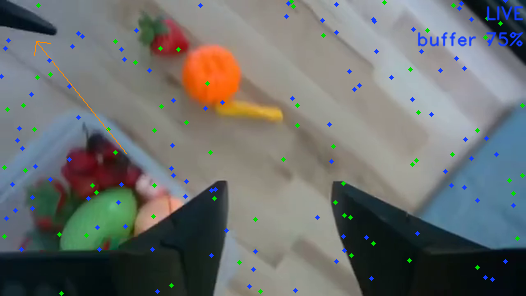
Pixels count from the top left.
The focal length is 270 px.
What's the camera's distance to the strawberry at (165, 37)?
It's roughly 0.235 m from the lens.
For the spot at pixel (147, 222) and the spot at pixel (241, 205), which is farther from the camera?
Looks like the spot at pixel (241, 205).
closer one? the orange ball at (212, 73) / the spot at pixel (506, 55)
The orange ball at (212, 73) is closer to the camera.
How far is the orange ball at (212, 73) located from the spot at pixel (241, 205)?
Looks like 0.130 m.
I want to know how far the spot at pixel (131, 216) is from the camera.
I'd estimate 0.214 m.
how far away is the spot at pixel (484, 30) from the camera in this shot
0.306 m.
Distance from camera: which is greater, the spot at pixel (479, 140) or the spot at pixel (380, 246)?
Looks like the spot at pixel (479, 140).
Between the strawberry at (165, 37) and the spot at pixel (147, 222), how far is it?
It comes to 0.158 m.
